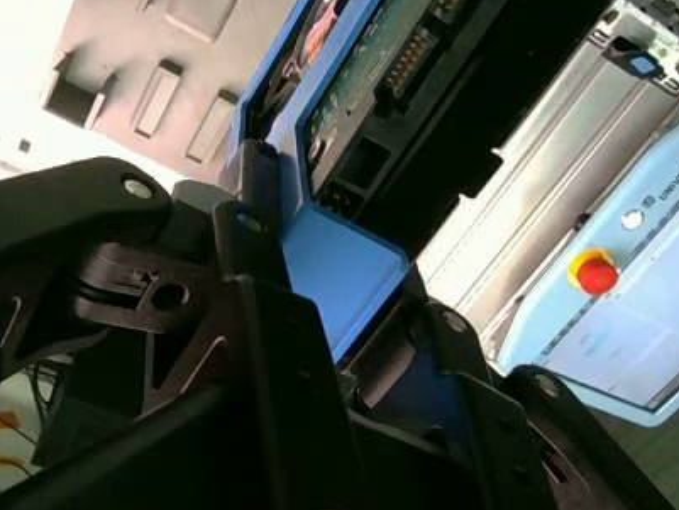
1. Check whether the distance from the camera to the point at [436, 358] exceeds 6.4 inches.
no
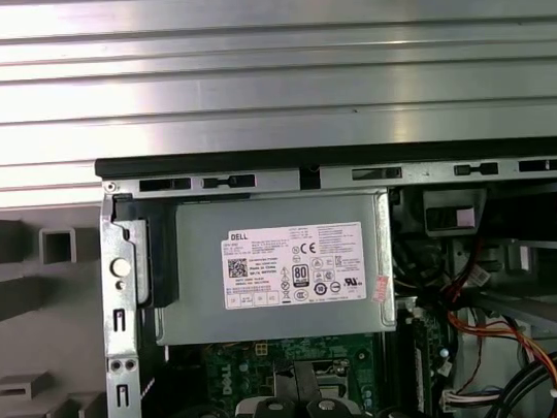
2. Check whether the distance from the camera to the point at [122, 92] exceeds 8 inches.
yes
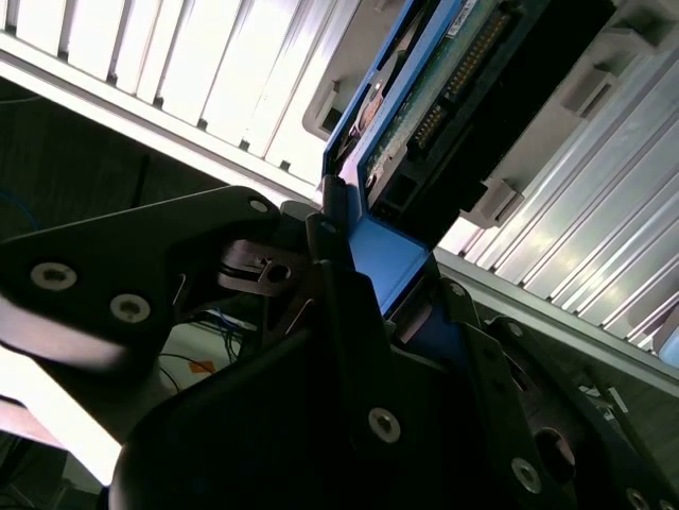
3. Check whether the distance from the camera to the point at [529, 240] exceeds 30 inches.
no
